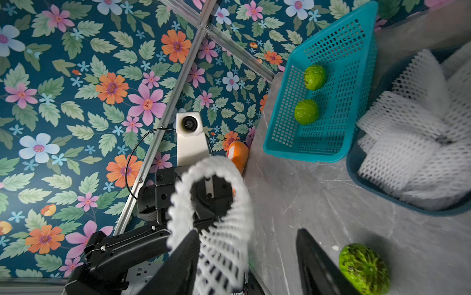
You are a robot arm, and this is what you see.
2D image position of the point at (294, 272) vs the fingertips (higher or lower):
lower
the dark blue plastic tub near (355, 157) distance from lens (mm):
327
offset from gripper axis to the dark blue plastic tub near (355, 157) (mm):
right 220 / down 80
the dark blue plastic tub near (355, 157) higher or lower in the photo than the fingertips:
higher
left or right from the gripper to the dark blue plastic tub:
right
